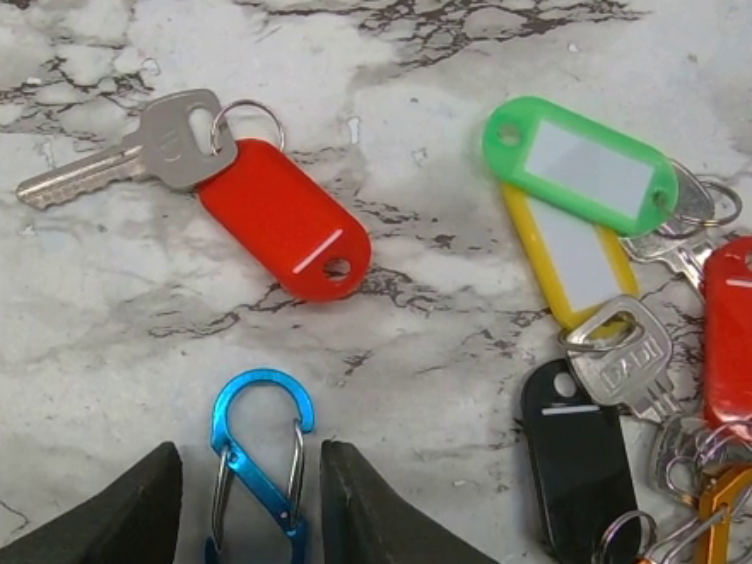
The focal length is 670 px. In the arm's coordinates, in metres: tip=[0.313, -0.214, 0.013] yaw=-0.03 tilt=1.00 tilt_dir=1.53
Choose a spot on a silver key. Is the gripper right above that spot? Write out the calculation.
Silver key: at (621, 373)
Going straight down, the gripper lands at: (251, 458)
Gap right in the picture ≈ 0.084 m
Gap up in the picture ≈ 0.019 m
Picture right, in the arm's axes = (cos(yaw), sin(yaw)) = (cos(-0.03), sin(-0.03)) = (1.000, -0.030)
Picture up, in the arm's axes = (-sin(yaw), cos(yaw)) = (0.030, 1.000)
Move = gap right × picture right + gap up × picture up = 0.084 × (1.000, -0.030) + 0.019 × (0.030, 1.000) = (0.085, 0.016) m
New position = tip + move = (0.313, -0.214) + (0.085, 0.016) = (0.398, -0.198) m
Length of the move = √(0.085² + 0.016²) = 0.086 m
Lined up (within 0.02 m)? 0.086 ≥ 0.02, so no
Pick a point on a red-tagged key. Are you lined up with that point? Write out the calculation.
Red-tagged key: at (279, 212)
Going straight down, the gripper lands at: (251, 458)
Gap right in the picture ≈ 0.006 m
Gap up in the picture ≈ 0.054 m
Picture right, in the arm's axes = (cos(yaw), sin(yaw)) = (cos(-0.03), sin(-0.03)) = (1.000, -0.030)
Picture up, in the arm's axes = (-sin(yaw), cos(yaw)) = (0.030, 1.000)
Move = gap right × picture right + gap up × picture up = 0.006 × (1.000, -0.030) + 0.054 × (0.030, 1.000) = (0.008, 0.054) m
New position = tip + move = (0.313, -0.214) + (0.008, 0.054) = (0.321, -0.160) m
Length of the move = √(0.008² + 0.054²) = 0.055 m
Lined up (within 0.02 m)? 0.055 ≥ 0.02, so no
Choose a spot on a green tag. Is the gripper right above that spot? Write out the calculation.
Green tag: at (571, 161)
Going straight down, the gripper lands at: (251, 458)
Gap right in the picture ≈ 0.076 m
Gap up in the picture ≈ 0.068 m
Picture right, in the arm's axes = (cos(yaw), sin(yaw)) = (cos(-0.03), sin(-0.03)) = (1.000, -0.030)
Picture up, in the arm's axes = (-sin(yaw), cos(yaw)) = (0.030, 1.000)
Move = gap right × picture right + gap up × picture up = 0.076 × (1.000, -0.030) + 0.068 × (0.030, 1.000) = (0.078, 0.066) m
New position = tip + move = (0.313, -0.214) + (0.078, 0.066) = (0.391, -0.148) m
Length of the move = √(0.078² + 0.066²) = 0.102 m
Lined up (within 0.02 m)? 0.102 ≥ 0.02, so no
